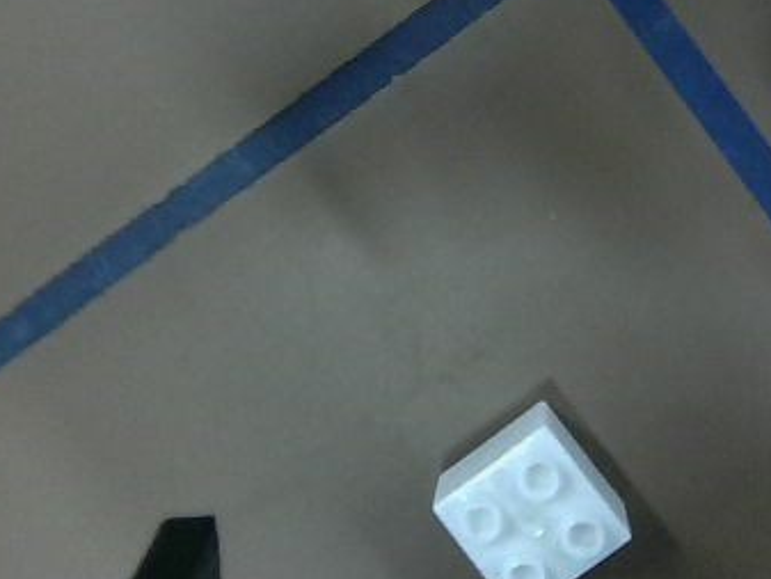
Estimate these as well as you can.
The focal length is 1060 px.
Is the block seen at <534, 506> less than 2 inches away from the gripper tips or not? Reply YES or NO.
NO
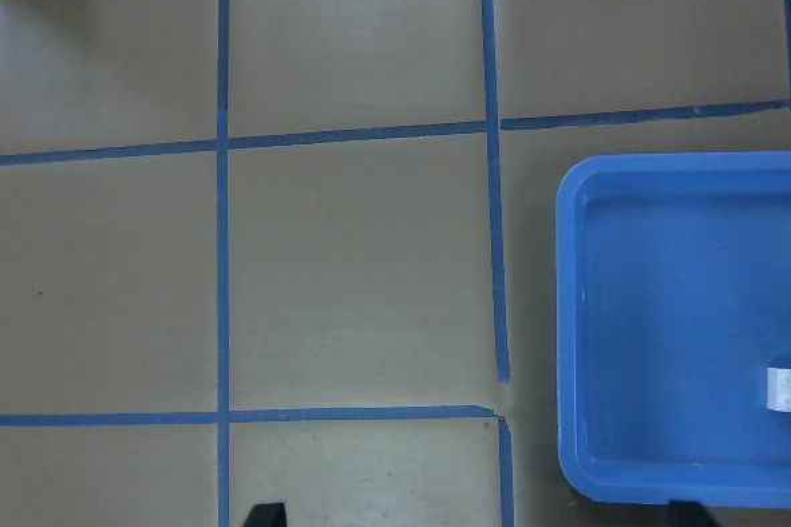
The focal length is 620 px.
Is the tray seen at <588, 364> less than 7 inches away from the gripper tips or not? Reply YES or NO.
NO
